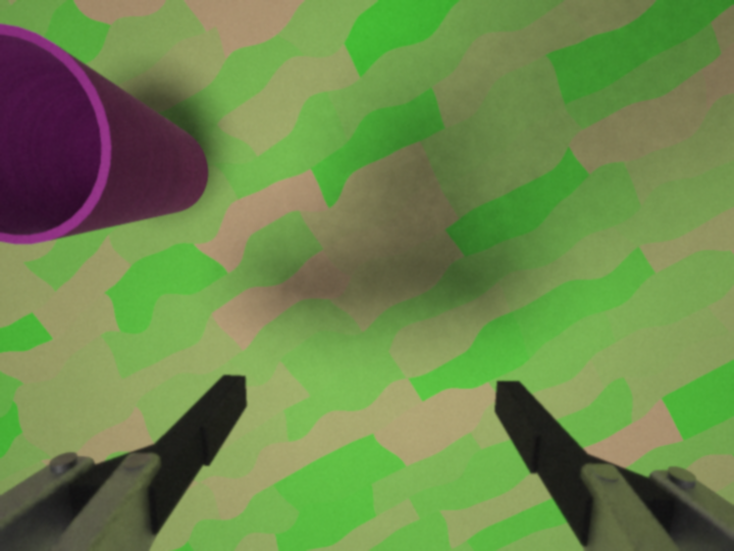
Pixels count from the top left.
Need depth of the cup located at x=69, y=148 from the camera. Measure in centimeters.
17.4 centimeters
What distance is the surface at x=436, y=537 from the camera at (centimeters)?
24.0 centimeters
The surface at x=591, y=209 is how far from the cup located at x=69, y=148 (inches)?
10.1 inches
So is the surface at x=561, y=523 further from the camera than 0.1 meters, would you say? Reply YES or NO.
YES
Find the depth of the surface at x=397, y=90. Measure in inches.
7.8 inches
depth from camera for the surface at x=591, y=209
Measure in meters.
0.204 meters
